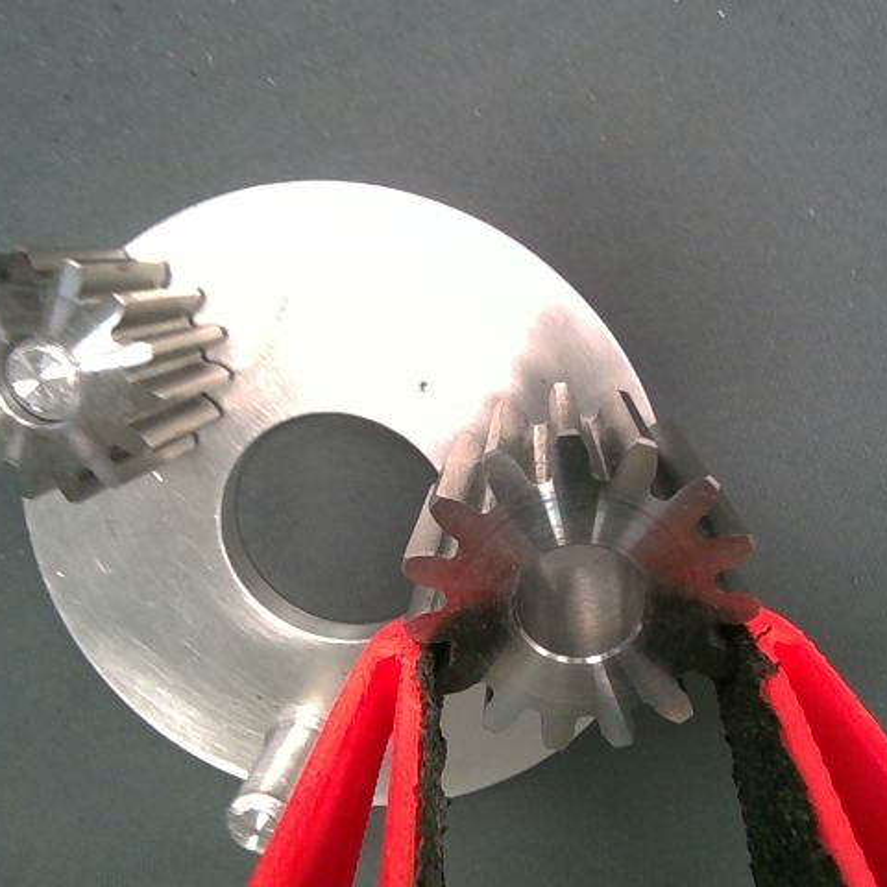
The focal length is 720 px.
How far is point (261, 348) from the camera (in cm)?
14.0
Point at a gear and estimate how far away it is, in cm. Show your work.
Position in the image: (80, 377)
Endpoints: (74, 252), (74, 499)
Size in pixels = 499 - 252 = 247 px
True size ~ 4.2 cm
Depth = focal length * true size / size in pixels = 720 * 4.2 / 247 = 12.2 cm
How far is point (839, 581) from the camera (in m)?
0.148
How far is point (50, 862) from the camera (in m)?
0.185
